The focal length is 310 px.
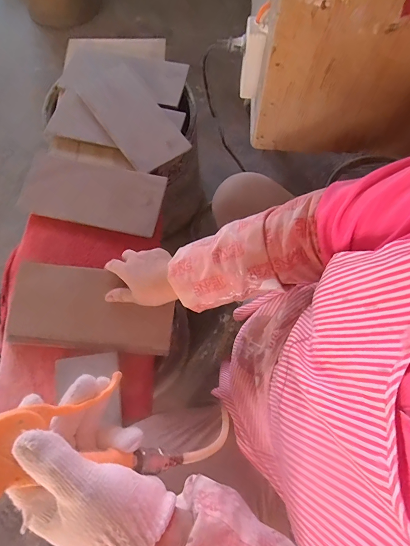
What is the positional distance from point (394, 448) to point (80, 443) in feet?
0.79

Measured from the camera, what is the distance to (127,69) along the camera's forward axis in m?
0.68

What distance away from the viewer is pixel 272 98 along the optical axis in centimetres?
49.9

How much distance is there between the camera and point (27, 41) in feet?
4.25

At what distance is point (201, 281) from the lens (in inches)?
16.61

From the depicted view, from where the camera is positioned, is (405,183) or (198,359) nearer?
(405,183)

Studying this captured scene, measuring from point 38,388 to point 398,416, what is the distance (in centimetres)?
51.1

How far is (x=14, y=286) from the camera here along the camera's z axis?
1.764 ft

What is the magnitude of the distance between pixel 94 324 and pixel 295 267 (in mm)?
346

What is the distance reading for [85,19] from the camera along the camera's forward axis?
1.32 metres

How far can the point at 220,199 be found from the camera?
0.61m

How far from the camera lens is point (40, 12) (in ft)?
4.27

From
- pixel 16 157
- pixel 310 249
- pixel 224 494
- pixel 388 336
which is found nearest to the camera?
pixel 388 336

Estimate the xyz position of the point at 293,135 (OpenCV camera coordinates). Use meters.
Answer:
(0.168, -0.263, 0.589)

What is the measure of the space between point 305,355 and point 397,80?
0.48 meters

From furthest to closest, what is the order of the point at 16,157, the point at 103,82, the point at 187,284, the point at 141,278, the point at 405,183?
the point at 16,157 → the point at 103,82 → the point at 141,278 → the point at 187,284 → the point at 405,183

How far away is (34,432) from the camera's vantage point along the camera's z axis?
0.725 feet

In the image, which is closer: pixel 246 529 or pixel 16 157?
pixel 246 529

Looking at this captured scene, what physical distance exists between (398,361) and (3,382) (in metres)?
0.57

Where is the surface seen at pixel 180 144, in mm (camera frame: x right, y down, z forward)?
(-50, -261, 630)

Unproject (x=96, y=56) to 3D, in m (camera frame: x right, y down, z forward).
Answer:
(-0.242, -0.486, 0.694)

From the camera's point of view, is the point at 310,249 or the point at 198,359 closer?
the point at 310,249

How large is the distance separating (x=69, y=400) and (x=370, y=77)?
23.52 inches
